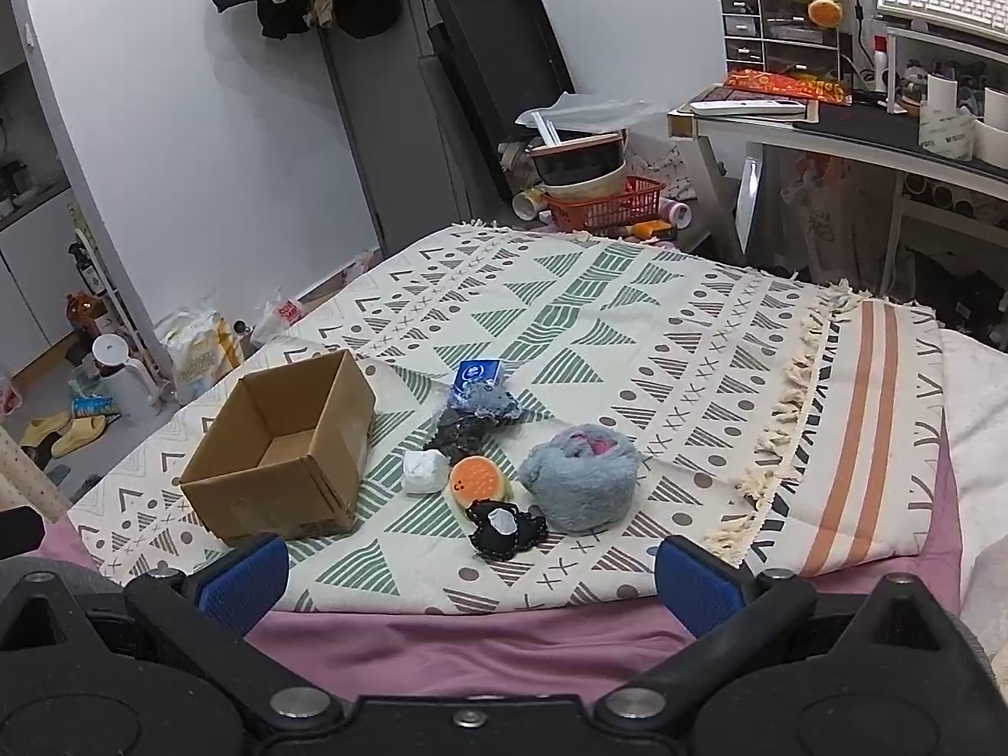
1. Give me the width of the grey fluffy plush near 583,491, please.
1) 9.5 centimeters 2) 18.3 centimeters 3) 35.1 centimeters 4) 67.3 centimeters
1) 9.5 centimeters
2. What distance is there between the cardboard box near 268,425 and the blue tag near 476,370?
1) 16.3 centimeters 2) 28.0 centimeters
2) 28.0 centimeters
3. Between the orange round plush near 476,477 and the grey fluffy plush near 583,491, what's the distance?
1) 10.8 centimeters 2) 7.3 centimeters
1) 10.8 centimeters
